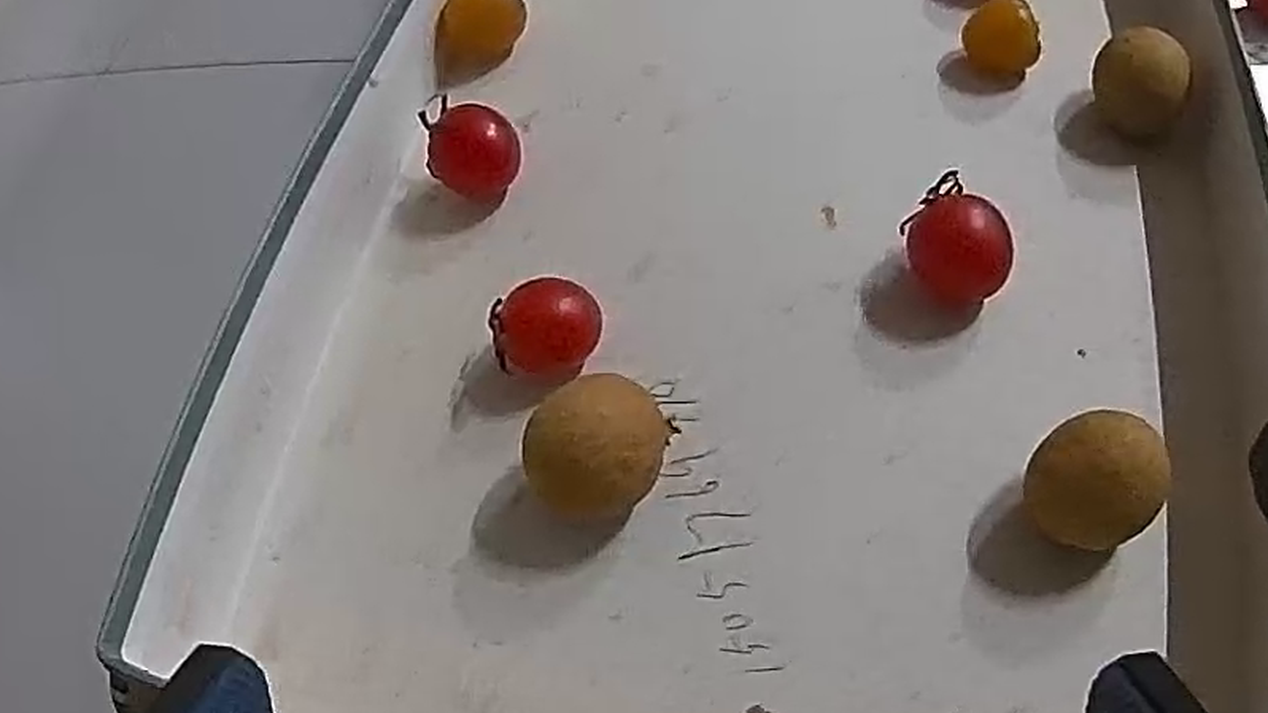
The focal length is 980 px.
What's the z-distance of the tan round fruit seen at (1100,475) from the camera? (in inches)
6.2 in.

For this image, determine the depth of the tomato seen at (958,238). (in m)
The camera is 0.189 m from the tomato seen at (958,238).

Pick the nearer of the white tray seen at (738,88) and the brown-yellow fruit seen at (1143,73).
The brown-yellow fruit is in front.

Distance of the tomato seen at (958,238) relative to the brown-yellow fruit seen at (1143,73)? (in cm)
I get 7.3 cm.

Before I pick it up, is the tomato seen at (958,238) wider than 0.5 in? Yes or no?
yes

